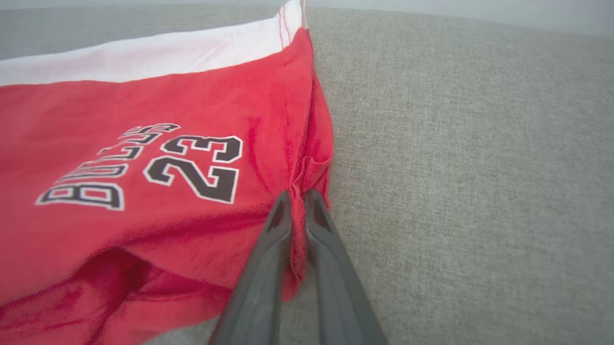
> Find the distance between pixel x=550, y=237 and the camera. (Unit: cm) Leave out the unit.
8.4
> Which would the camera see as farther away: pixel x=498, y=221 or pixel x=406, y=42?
pixel x=406, y=42
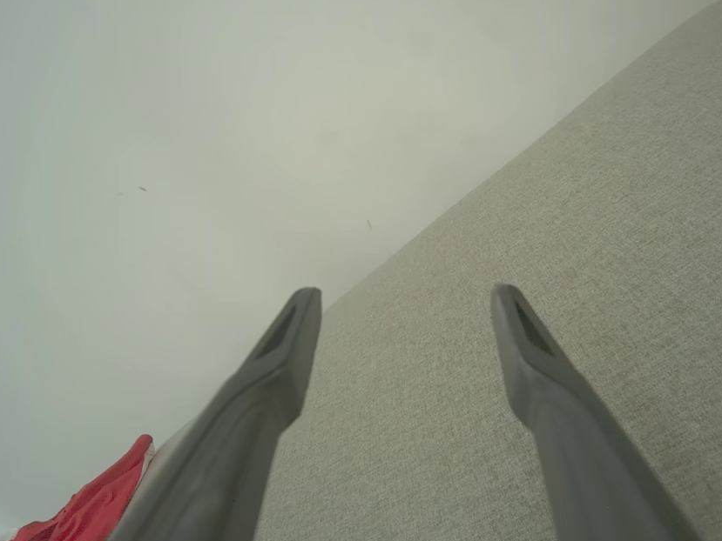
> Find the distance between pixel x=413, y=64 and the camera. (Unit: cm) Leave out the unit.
52.7
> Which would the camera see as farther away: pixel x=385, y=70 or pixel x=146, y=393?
pixel x=146, y=393
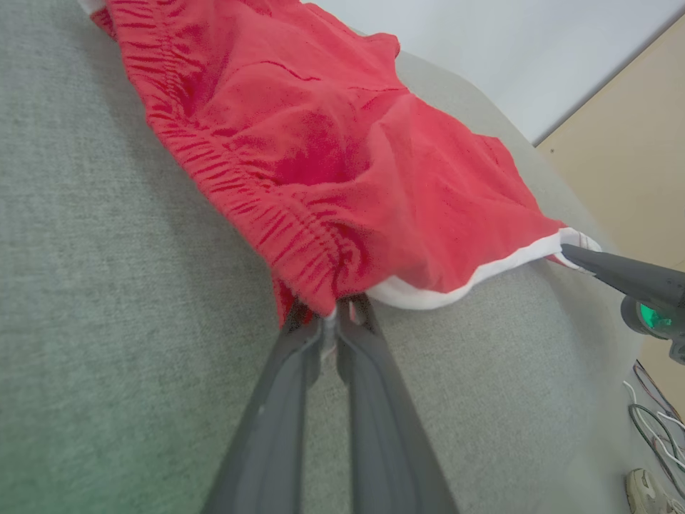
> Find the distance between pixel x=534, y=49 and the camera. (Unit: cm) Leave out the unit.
86.8
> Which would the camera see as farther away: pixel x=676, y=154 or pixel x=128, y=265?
pixel x=676, y=154
